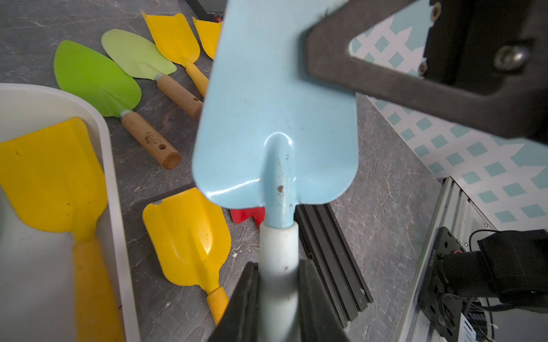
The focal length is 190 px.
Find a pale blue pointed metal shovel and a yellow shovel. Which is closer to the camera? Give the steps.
Pale blue pointed metal shovel: pixel (276, 146), depth: about 8.1 cm
Yellow shovel: pixel (185, 223), depth: about 19.7 cm
Compare the depths: 8.1 < 19.7
Answer: pale blue pointed metal shovel
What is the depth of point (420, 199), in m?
0.44
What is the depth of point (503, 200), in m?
0.50
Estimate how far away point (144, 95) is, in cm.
26.1
